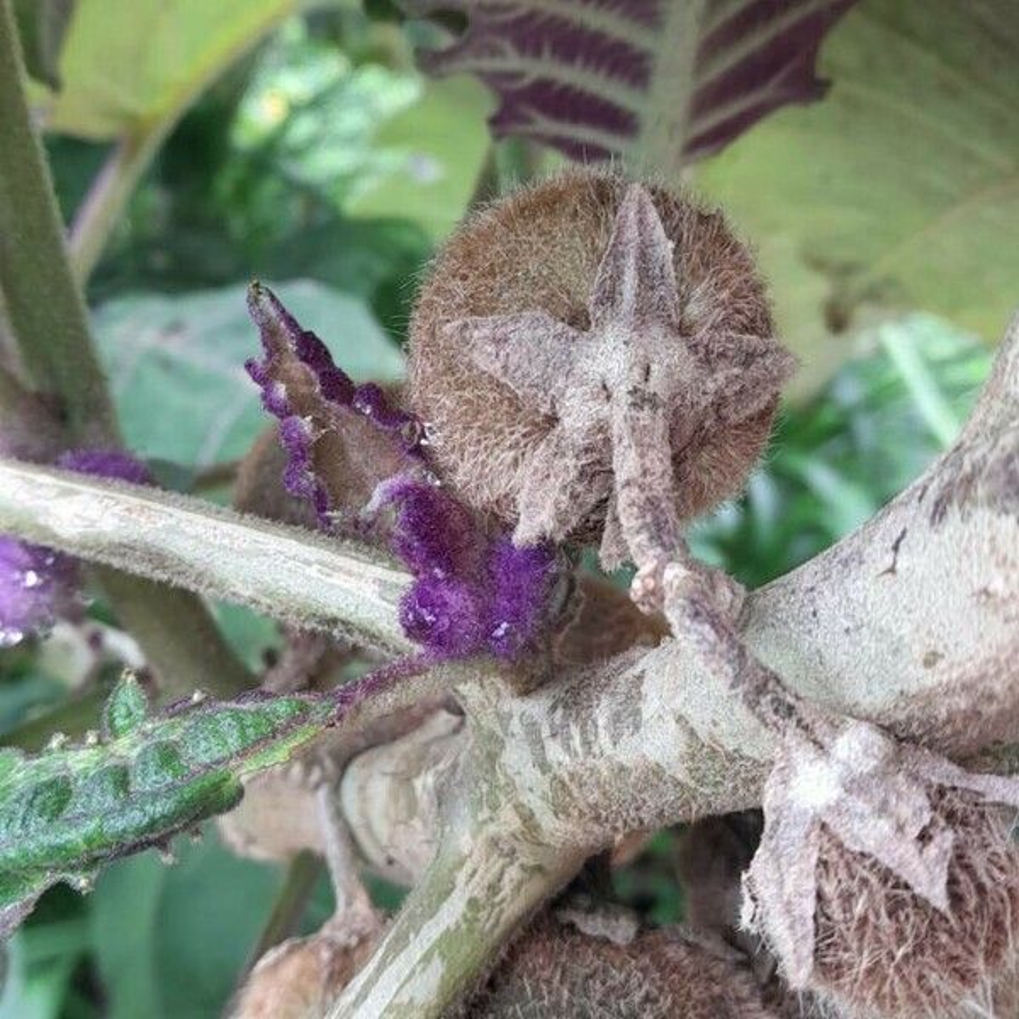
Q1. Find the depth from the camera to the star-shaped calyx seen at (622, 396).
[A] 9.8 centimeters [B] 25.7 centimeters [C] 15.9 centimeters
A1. [B]

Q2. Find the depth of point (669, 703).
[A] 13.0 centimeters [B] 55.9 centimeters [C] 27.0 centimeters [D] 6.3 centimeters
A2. [C]

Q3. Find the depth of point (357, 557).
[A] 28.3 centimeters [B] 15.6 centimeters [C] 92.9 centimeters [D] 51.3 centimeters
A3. [A]

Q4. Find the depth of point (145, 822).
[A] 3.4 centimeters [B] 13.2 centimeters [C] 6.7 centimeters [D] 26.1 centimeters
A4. [D]

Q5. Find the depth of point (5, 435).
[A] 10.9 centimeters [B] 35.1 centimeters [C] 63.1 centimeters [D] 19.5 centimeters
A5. [B]

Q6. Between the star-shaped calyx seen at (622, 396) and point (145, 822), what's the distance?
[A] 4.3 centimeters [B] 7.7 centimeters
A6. [B]

